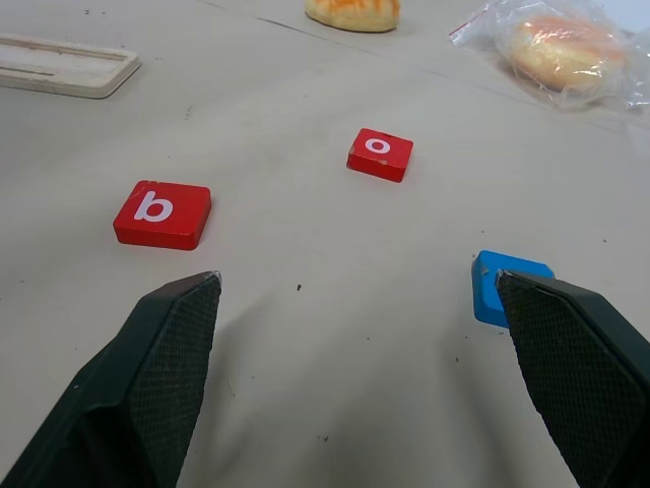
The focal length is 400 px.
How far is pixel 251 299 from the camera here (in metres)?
0.137

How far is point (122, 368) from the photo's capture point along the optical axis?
6.0 cm

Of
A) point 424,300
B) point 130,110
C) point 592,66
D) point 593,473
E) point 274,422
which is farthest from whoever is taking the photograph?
point 592,66

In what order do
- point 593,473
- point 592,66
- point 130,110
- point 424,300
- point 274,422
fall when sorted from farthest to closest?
1. point 592,66
2. point 130,110
3. point 424,300
4. point 274,422
5. point 593,473

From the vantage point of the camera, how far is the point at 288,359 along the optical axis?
122 mm

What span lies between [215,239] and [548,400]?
122mm

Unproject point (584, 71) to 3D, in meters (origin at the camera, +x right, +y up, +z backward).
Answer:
(0.212, 0.137, -0.323)

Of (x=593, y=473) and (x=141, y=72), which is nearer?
(x=593, y=473)

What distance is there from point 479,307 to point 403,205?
64 mm

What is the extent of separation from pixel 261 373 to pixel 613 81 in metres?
0.375

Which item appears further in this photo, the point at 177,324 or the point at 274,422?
the point at 274,422

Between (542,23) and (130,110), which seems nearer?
(130,110)

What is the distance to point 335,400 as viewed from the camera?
0.114m

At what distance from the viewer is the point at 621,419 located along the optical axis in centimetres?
6.1

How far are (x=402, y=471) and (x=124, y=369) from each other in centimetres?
7.7

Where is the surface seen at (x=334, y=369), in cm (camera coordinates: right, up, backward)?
(0.4, -3.8, -12.1)

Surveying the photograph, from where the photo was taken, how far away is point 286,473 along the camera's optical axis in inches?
3.87

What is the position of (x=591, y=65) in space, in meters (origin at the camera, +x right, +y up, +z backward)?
(0.217, 0.141, -0.322)

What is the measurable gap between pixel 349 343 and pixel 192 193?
8.7 centimetres

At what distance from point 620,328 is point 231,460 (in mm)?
88

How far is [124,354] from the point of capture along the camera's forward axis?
0.205ft

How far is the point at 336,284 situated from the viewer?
148mm

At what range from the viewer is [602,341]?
6.6 centimetres
